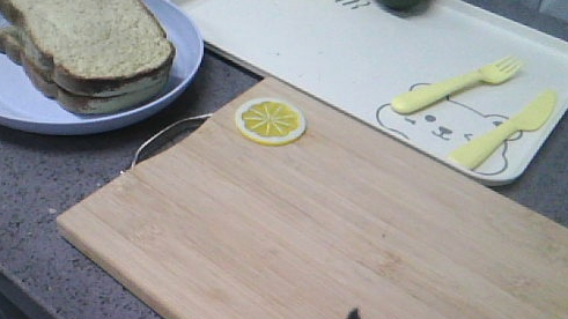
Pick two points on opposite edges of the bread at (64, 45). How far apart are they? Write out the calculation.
True size ≈ 14.6 cm
Edge pixels: (5, 53), (165, 32)
Apparent size = √((165 - 5)² + (53 - 32)²) = 161 px
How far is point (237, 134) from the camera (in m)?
0.448
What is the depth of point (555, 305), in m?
0.357
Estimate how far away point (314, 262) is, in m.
0.368
